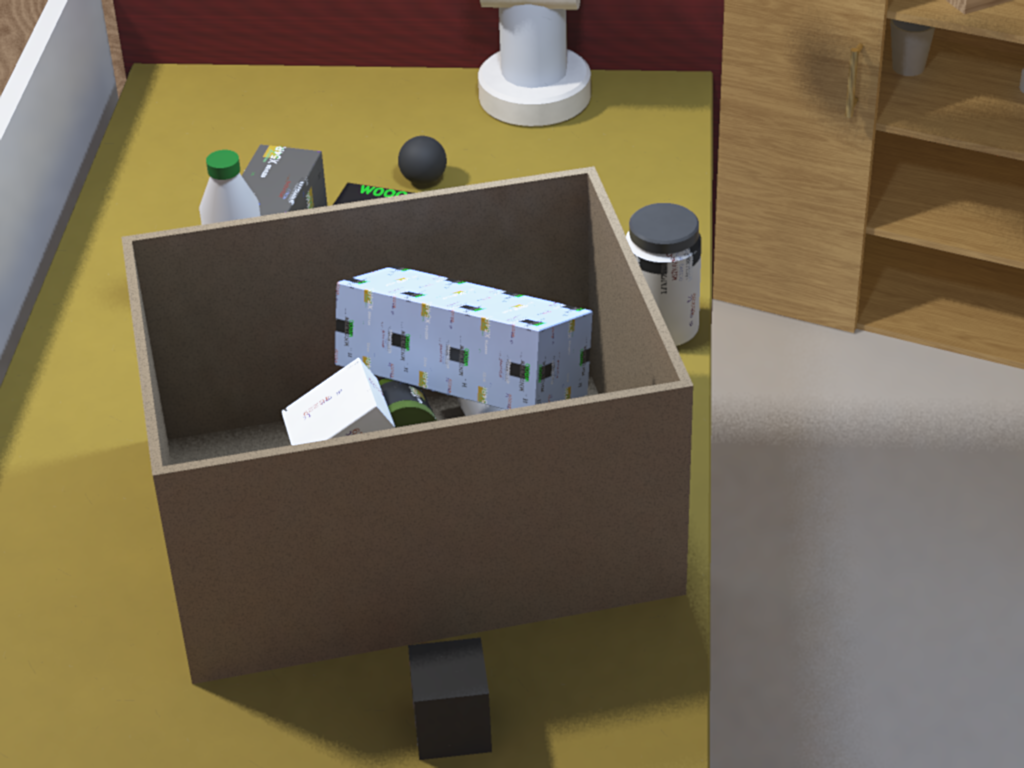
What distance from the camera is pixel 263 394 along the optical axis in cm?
183.7

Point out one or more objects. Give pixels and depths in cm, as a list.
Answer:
- ball (422,160): 211.1 cm
- box (339,407): 158.3 cm

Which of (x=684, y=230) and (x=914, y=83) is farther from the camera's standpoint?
(x=914, y=83)

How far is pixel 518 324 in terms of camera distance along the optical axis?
156.8 cm

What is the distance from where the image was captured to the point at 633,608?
167.5 cm

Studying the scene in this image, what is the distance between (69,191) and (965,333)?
152.0 centimetres

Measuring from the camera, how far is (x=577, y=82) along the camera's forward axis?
7.298 ft

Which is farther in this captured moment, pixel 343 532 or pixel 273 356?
pixel 273 356

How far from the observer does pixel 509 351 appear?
157.6 cm

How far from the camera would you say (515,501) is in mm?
1579

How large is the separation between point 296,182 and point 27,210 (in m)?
0.28

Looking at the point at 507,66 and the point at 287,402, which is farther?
the point at 507,66

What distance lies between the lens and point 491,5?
7.099 ft

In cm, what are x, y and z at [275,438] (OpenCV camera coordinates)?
(-20.9, 4.8, 184.3)

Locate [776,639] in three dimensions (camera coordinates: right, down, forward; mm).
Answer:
(346, 334, 2727)

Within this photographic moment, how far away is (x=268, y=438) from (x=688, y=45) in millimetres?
730

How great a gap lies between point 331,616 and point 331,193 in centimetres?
64.8

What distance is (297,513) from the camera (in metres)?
1.54
